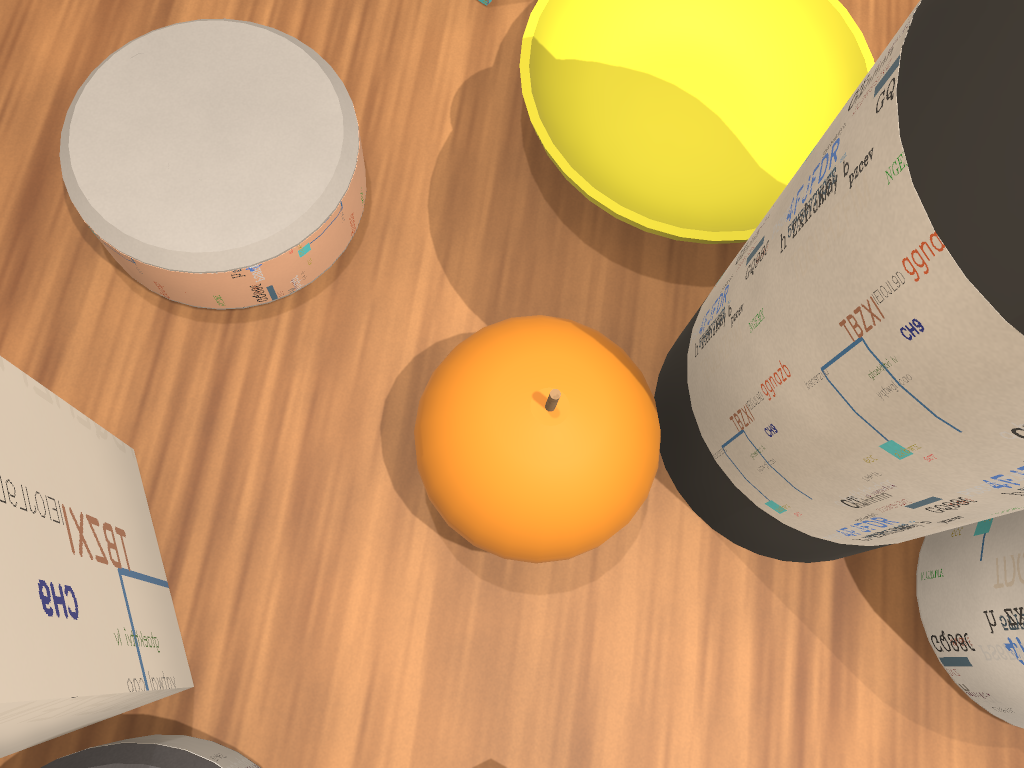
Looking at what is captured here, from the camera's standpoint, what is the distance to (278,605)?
249 millimetres

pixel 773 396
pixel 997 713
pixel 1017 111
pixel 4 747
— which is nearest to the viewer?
pixel 1017 111

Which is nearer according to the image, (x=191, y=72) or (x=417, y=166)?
(x=191, y=72)

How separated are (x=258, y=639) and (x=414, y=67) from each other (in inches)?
7.67

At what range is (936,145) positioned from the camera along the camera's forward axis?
4.65 inches

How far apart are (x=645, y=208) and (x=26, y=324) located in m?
0.196

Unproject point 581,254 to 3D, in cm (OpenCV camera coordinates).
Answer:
(2.3, -4.3, 28.9)

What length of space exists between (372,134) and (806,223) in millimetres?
179

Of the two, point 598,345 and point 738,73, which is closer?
point 598,345

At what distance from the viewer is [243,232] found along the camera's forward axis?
0.245 m

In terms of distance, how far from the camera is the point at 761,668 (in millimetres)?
254

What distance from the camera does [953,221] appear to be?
118 millimetres

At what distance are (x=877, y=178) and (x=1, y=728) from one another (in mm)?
183

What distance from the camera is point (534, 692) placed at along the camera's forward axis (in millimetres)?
247

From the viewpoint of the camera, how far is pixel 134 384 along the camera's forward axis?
265mm

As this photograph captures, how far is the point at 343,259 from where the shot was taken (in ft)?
0.927

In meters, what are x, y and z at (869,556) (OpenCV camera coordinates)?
(0.108, 0.052, 0.266)
